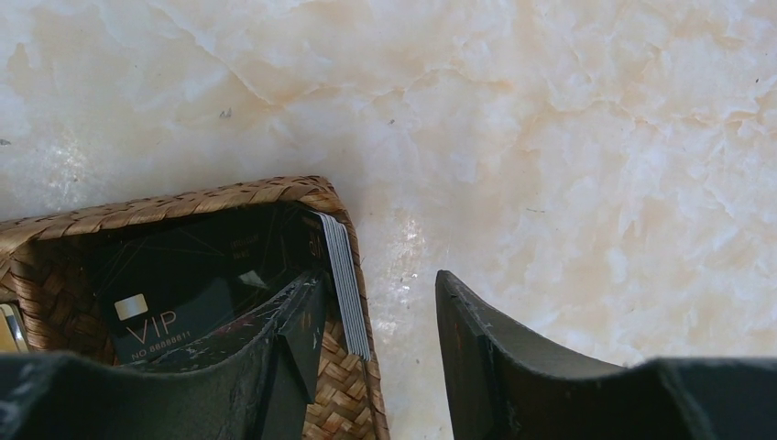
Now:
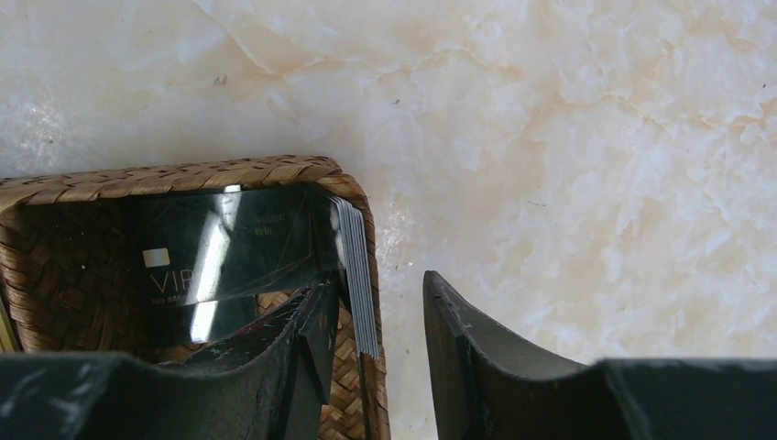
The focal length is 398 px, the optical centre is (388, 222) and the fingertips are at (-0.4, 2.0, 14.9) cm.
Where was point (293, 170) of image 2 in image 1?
[276, 190]
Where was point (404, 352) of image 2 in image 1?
[414, 362]
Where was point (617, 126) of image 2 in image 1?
[610, 130]
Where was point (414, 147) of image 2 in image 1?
[411, 163]
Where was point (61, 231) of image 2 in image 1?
[72, 262]
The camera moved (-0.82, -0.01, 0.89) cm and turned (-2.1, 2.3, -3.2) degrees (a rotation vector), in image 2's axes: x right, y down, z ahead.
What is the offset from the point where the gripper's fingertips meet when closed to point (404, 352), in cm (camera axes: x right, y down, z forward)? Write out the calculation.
In image 1: (414, 362)
Lens distortion: small
Corrected for the turn = (414, 362) rotated by (2.1, -2.3, 3.2) degrees = (390, 346)
Parallax in x = 390 - 404 = -14 px
Pixels from centre = 390 - 388 = 2 px
Depth = (focal length · move right - pixels from centre · move ahead) / parallax = (398 · (-0.82) - 2 · 0.89) / (-14) = (-326.36 - 1.78) / (-14) = -328.14 / (-14) = 23.4 cm
Right of the camera = (x - centre x) · depth / focal length = (404 - 388) · 23.4 / 398 = 0.9 cm
Down from the camera = (y - centre y) · depth / focal length = (352 - 222) · 23.4 / 398 = 7.6 cm
Offset = (right, down, depth) - fingertips = (0.9, 7.6, 23.4) - (-0.4, 2.0, 14.9) = (1.3, 5.6, 8.5) cm
Would the fingertips close on that exact spot? no
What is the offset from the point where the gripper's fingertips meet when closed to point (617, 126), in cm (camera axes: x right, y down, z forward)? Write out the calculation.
In image 1: (610, 130)
Lens distortion: small
Corrected for the turn = (610, 130) rotated by (2.1, -2.3, 3.2) degrees = (596, 129)
Parallax in x = 596 - 617 = -21 px
Pixels from centre = 596 - 388 = 208 px
Depth = (focal length · move right - pixels from centre · move ahead) / parallax = (398 · (-0.82) - 208 · 0.89) / (-21) = (-326.36 - 185.12) / (-21) = -511.48 / (-21) = 24.4 cm
Right of the camera = (x - centre x) · depth / focal length = (617 - 388) · 24.4 / 398 = 14.0 cm
Down from the camera = (y - centre y) · depth / focal length = (126 - 222) · 24.4 / 398 = -5.9 cm
Offset = (right, down, depth) - fingertips = (14.0, -5.9, 24.4) - (-0.4, 2.0, 14.9) = (14.4, -7.9, 9.5) cm
Would the fingertips close on that exact spot? no
